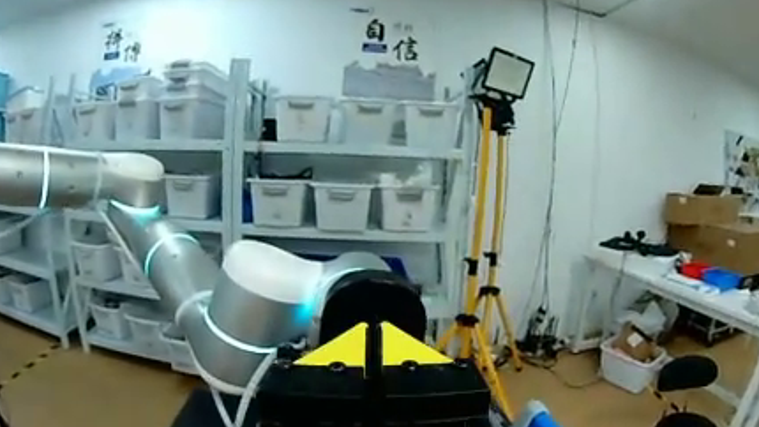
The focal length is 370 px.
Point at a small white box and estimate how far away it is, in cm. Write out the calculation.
Location: (339, 202)
Endpoints: (316, 206), (368, 206)
Apparent size = 368 - 316 = 52 px
True size ~ 24.0 cm
Depth = focal length * true size / apparent size = 370 * 24.0 / 52 = 170.8 cm
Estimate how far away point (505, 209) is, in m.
2.430
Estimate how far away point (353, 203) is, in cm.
173.8
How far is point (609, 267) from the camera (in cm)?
196.5
